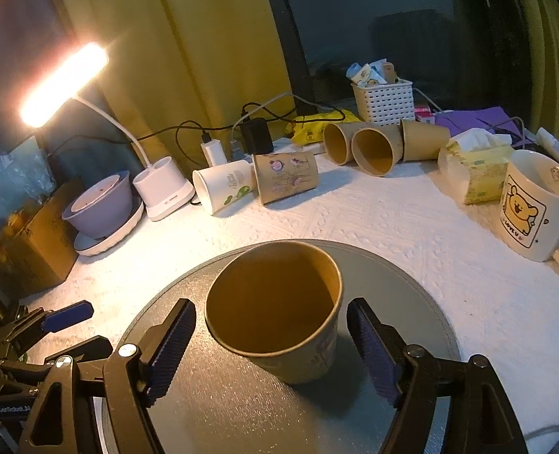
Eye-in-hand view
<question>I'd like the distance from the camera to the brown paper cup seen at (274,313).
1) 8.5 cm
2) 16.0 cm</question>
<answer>2)</answer>
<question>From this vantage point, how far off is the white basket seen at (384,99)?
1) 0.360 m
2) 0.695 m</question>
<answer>1)</answer>
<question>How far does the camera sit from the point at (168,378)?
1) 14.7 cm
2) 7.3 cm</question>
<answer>2)</answer>
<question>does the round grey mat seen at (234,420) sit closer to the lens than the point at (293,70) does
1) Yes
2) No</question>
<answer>1)</answer>
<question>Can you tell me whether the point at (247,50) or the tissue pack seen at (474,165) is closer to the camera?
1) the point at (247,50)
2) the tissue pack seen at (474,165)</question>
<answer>2)</answer>
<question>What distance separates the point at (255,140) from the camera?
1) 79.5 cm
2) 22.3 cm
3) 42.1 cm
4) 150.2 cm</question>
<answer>3)</answer>
